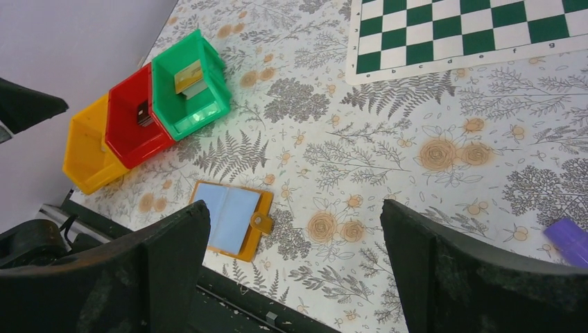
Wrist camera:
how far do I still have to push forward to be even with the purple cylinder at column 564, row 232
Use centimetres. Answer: 4.9cm
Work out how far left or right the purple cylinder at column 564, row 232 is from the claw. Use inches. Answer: 9.7in to the right
